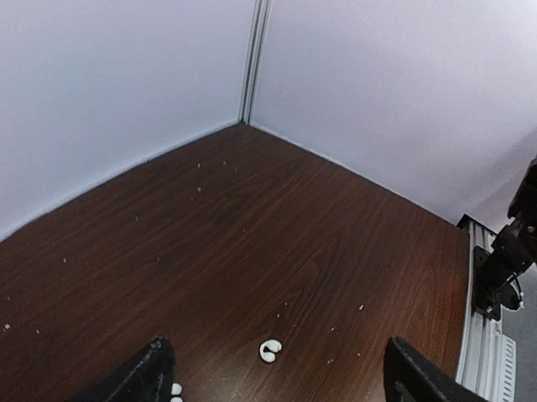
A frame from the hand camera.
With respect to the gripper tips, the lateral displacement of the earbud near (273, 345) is 6 millimeters left.
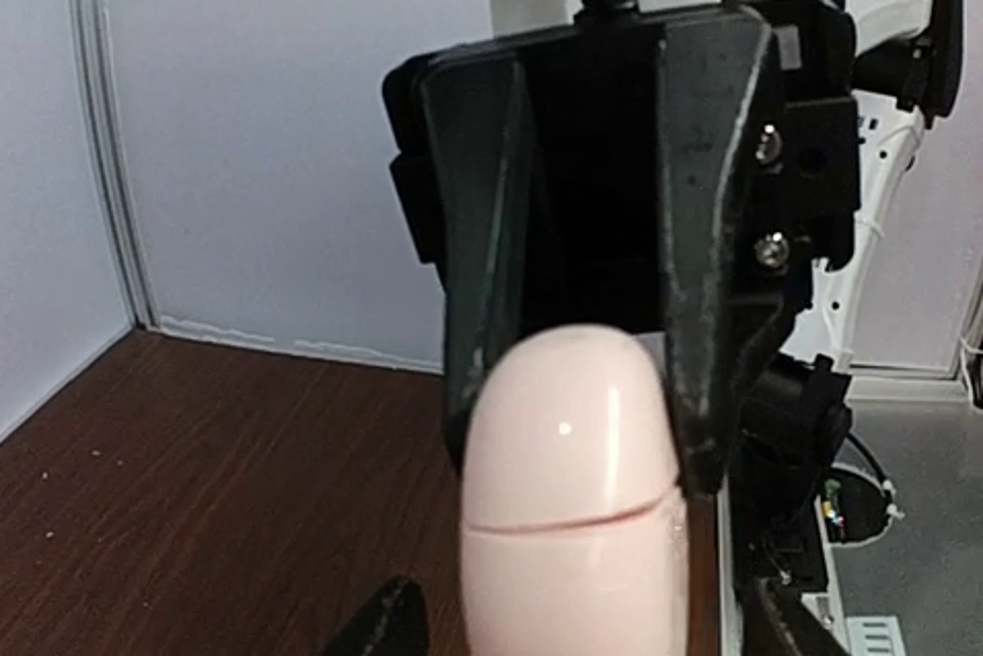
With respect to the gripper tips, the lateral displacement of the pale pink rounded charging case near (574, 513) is 1 millimeter left.
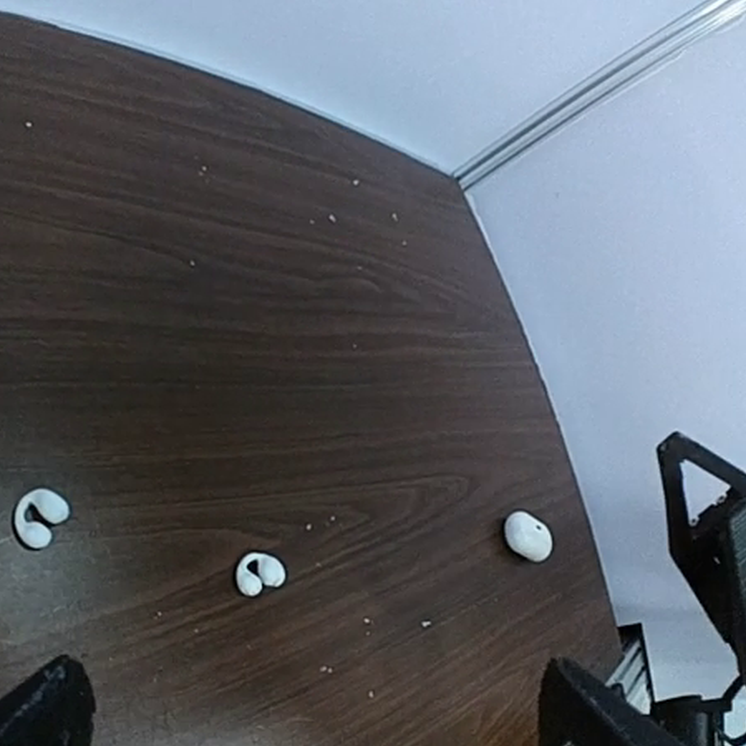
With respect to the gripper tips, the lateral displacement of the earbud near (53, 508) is 122 millimeters left.
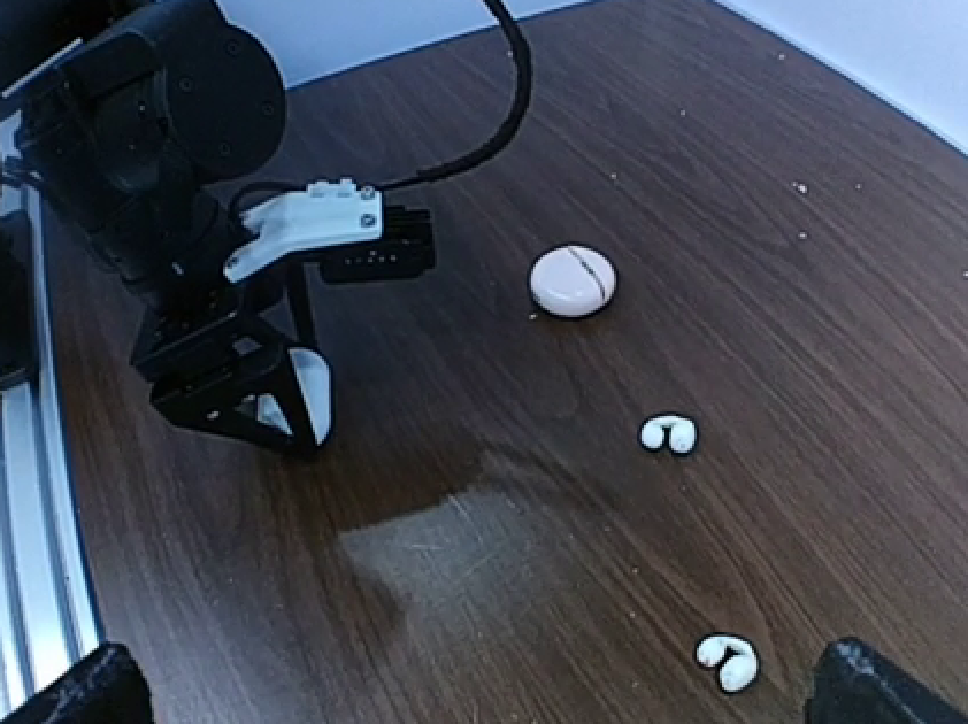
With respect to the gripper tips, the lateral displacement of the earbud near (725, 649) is 110 millimeters right.
